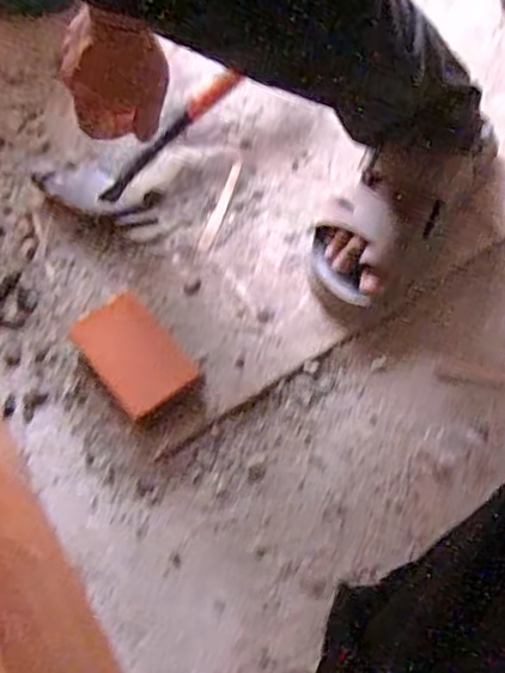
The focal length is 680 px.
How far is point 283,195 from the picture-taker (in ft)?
2.186

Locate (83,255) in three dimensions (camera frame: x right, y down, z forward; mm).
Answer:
(-148, -71, 658)

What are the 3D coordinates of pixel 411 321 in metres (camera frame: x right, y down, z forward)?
(0.135, -0.013, 0.564)

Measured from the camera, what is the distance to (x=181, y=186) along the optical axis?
2.288 ft

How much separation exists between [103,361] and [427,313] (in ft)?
0.873

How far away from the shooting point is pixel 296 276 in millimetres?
607

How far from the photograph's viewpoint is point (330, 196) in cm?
65.4

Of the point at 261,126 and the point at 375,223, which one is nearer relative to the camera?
the point at 375,223

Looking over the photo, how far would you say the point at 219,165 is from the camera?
704 mm

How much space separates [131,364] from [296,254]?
0.178 meters

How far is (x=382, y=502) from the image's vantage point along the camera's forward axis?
1.577 feet

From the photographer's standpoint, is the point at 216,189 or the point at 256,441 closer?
the point at 256,441

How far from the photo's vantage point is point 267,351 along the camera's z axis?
1.861ft

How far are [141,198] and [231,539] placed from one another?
0.352m

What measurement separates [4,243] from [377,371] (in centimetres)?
36.8

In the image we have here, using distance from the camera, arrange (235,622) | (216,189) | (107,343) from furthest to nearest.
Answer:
(216,189) → (107,343) → (235,622)

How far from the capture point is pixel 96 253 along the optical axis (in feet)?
2.153

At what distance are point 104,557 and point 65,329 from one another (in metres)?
0.202

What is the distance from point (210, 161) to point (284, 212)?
10.8 cm

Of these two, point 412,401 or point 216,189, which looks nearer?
point 412,401

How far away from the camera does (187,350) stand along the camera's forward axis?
1.876ft

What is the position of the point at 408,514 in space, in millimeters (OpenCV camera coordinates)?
(112, 128, 471)

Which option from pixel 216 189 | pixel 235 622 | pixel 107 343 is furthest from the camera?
pixel 216 189
